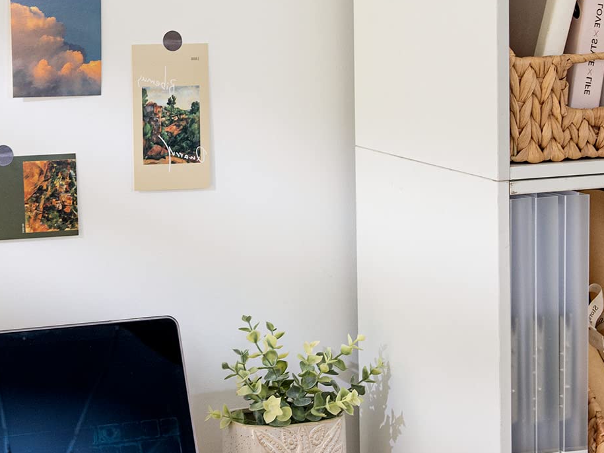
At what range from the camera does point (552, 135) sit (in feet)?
4.31

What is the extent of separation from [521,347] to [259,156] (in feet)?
1.28

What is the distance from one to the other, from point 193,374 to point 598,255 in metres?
0.47

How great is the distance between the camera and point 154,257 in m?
1.51

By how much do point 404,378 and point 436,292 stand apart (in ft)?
0.41

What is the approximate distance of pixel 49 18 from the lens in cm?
144

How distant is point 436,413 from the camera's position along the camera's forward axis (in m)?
1.44

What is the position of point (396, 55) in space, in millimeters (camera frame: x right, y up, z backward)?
(102, 185, -1461)

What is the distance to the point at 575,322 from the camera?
1.37m

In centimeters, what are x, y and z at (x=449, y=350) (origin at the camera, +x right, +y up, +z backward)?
(15, -13, -140)

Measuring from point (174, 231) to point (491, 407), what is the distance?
415mm

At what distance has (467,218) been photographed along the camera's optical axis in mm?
1349

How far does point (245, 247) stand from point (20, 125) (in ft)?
0.97

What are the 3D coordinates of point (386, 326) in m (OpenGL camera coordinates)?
(0.10, -0.11, -1.53)

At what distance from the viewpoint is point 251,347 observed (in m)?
1.57

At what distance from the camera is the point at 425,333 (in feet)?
4.74

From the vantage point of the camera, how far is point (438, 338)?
1419mm

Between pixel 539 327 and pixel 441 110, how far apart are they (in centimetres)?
24
